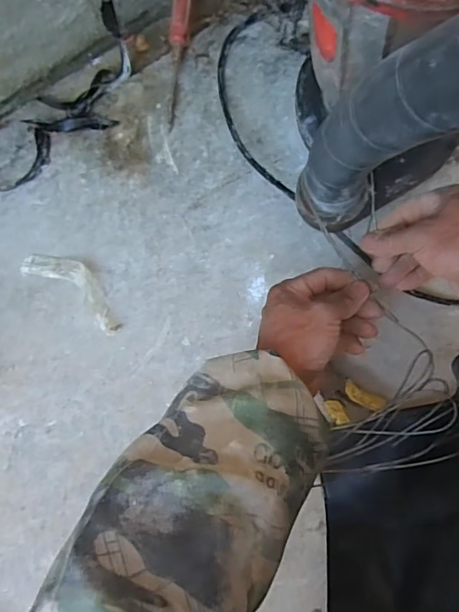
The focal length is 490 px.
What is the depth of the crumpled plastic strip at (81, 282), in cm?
53.1
